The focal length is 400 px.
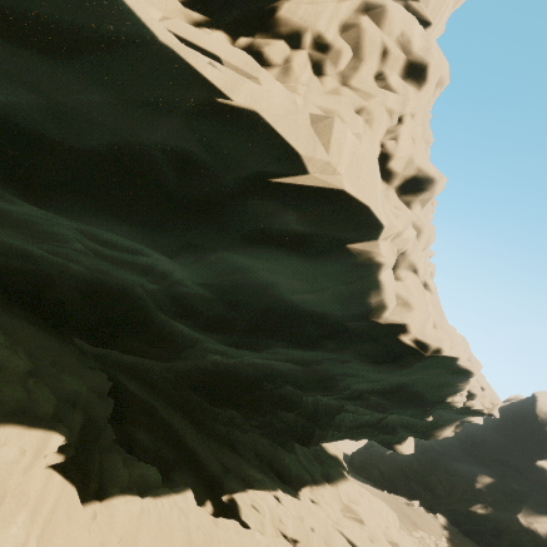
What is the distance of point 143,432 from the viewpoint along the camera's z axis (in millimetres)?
15012

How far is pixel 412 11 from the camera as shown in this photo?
18669 millimetres

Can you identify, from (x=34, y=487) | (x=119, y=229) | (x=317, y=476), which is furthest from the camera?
(x=317, y=476)

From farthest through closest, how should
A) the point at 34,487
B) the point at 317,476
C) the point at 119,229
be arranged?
the point at 317,476
the point at 34,487
the point at 119,229

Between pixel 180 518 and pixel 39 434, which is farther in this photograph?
pixel 180 518

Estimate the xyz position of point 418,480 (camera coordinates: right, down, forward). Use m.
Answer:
(17.91, 25.73, 55.45)

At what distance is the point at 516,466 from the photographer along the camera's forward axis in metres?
52.7

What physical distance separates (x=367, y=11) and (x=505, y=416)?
65368mm

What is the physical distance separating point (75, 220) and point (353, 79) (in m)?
6.24

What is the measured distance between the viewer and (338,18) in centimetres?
758

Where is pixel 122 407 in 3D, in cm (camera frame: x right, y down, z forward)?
(-605, 526, 1583)

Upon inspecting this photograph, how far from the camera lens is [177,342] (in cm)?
1158

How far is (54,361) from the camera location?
956 centimetres

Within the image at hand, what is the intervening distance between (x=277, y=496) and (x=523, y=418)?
54539 millimetres

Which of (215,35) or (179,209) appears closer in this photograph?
(179,209)

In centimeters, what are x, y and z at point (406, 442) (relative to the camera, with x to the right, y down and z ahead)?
(812, 1042, 2721)

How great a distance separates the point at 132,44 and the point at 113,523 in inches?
373

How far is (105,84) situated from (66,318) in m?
9.95

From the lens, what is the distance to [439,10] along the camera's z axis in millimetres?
20256

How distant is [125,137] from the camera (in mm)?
3567

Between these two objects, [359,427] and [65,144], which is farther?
[359,427]

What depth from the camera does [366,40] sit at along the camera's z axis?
7883mm

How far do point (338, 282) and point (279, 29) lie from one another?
4.60m
